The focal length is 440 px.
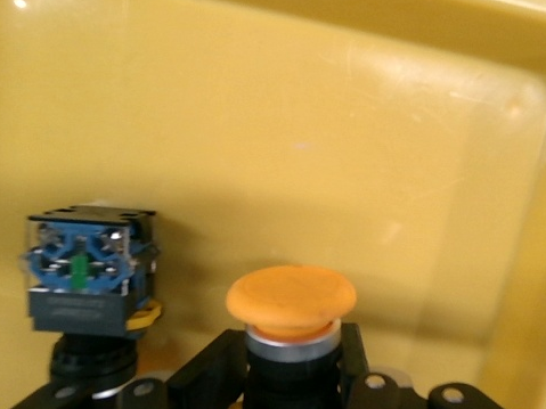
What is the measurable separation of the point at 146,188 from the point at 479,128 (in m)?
0.131

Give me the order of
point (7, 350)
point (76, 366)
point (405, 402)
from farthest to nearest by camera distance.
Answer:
point (7, 350) > point (76, 366) > point (405, 402)

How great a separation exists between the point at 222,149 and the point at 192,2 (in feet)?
0.181

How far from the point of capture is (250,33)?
164 millimetres

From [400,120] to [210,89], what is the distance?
0.240 feet

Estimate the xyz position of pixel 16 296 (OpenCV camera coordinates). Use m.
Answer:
(-0.103, 0.037, 0.186)

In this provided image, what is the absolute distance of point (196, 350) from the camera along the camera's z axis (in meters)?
0.185

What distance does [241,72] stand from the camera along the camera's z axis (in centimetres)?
16.6

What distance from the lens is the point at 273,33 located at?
16.4 cm

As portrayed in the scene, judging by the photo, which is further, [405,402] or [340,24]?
[340,24]

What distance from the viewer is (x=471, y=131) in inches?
6.44

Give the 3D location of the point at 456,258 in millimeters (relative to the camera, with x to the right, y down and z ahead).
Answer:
(73, 21, 172)

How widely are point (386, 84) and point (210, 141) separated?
0.071 metres

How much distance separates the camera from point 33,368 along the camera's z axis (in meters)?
0.191

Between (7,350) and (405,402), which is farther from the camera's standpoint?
(7,350)

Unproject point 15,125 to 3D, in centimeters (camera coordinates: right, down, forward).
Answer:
(-9.8, -3.0, 17.5)

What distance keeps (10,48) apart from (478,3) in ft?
0.546

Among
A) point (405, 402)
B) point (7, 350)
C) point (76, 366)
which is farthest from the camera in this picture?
point (7, 350)

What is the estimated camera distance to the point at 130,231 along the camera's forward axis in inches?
5.92

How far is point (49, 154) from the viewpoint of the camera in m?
0.176

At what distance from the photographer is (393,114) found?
165 mm

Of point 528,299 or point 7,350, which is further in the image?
point 7,350

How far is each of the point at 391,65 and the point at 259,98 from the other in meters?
0.051
